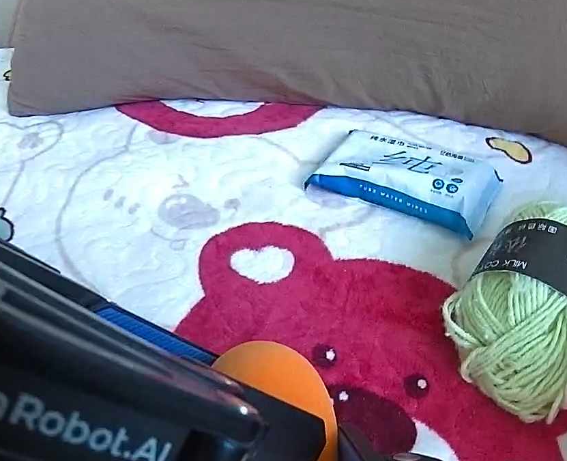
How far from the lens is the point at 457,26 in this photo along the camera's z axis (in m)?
0.355

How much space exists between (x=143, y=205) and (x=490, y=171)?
25.3 cm

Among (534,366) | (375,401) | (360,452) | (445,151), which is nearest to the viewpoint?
(360,452)

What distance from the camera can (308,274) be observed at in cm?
30.1

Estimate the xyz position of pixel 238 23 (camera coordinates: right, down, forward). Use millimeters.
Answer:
(-36, -176, 404)

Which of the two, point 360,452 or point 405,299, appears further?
point 405,299

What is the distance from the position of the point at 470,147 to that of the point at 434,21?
105 millimetres

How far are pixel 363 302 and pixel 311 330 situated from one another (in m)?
0.035

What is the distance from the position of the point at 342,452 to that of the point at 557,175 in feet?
1.098

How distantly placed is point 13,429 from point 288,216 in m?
0.302

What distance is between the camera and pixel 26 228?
349 mm

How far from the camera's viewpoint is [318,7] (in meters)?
0.382

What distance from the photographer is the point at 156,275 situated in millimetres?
307

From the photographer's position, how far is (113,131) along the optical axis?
1.448ft

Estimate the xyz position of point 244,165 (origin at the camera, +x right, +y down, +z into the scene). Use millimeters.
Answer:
(-29, -50, 386)

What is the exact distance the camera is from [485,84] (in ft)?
1.234

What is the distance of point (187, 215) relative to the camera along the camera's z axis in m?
0.350

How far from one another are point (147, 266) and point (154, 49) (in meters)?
0.224

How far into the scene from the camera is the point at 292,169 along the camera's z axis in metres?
0.378

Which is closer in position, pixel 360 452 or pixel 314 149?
pixel 360 452

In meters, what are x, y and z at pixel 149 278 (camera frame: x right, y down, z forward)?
(-0.083, 0.029, 0.306)

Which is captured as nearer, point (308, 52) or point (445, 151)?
point (445, 151)

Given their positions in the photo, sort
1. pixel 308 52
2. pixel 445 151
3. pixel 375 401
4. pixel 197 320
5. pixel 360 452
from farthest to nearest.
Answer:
pixel 308 52
pixel 445 151
pixel 197 320
pixel 375 401
pixel 360 452
